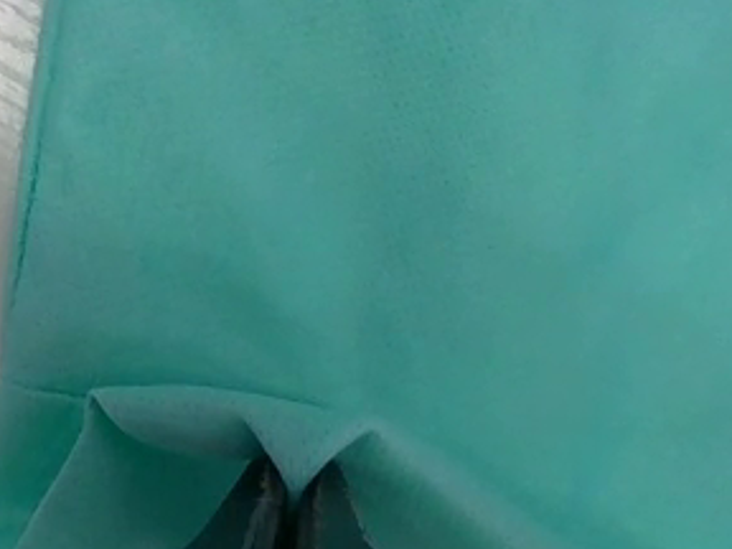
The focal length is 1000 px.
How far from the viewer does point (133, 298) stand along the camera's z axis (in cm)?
16.1

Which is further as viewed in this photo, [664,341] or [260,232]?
[664,341]

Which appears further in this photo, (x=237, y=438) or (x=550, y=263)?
(x=550, y=263)

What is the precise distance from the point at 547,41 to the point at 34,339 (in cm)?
10.3

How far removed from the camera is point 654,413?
0.200 meters

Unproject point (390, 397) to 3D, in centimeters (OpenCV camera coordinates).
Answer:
(0.4, 2.3, 18.0)

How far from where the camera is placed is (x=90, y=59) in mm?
157

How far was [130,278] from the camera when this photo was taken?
161mm

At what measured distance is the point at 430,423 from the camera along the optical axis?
0.603ft

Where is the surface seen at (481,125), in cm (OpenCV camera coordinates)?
(2.0, -2.6, 18.1)

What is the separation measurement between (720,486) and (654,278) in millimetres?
49

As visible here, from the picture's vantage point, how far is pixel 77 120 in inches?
6.18

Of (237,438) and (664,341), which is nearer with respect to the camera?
(237,438)

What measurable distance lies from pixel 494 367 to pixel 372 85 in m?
0.056

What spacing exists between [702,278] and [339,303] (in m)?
0.076

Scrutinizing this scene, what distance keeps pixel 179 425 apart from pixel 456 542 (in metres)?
0.059

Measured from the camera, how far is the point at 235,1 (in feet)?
0.541

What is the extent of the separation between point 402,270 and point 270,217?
0.085ft

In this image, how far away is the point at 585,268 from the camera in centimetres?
19.1

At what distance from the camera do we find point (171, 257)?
0.163 meters

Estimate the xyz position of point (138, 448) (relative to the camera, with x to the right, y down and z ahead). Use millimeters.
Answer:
(-38, 29, 163)
